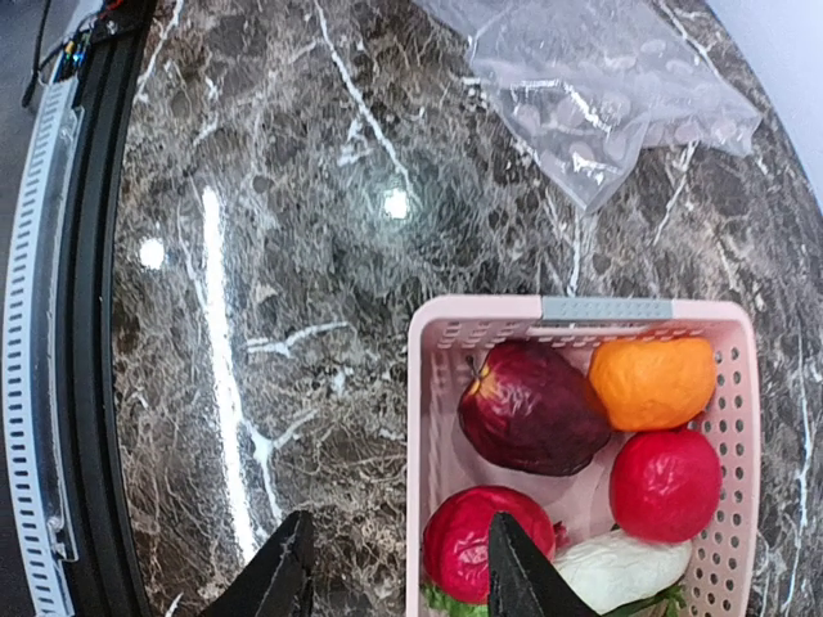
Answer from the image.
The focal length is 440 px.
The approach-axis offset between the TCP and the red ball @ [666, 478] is 8 cm.
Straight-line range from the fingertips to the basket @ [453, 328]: 14 cm.
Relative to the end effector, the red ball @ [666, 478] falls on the right.
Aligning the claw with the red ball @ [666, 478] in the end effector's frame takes 15 cm to the right and 9 cm down.
